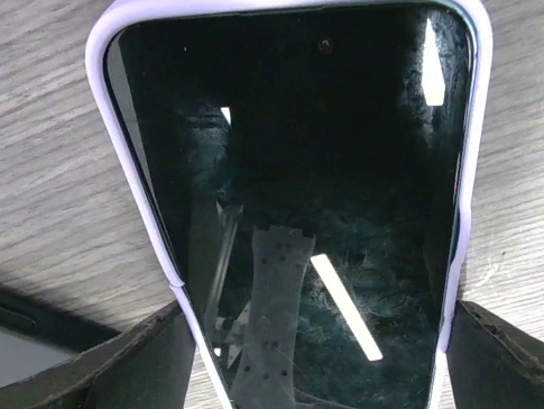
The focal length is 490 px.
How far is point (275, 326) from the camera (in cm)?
14.1
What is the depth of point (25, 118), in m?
0.11
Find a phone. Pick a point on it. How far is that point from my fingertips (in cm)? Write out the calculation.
Where the fingertips would meet: at (326, 307), depth ≈ 14.9 cm
Phone: at (288, 89), depth ≈ 9.5 cm
Forward = object depth − fingertip depth = 9.5 − 14.9 = -5.4 cm
Right of the fingertips ≈ -0.6 cm
Down from the fingertips ≈ -4.9 cm
Total distance = √(forward² + right² + down²) = √((-5.4)² + (-0.6)² + (-4.9)²) = 7.3 cm
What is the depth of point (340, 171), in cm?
10.7
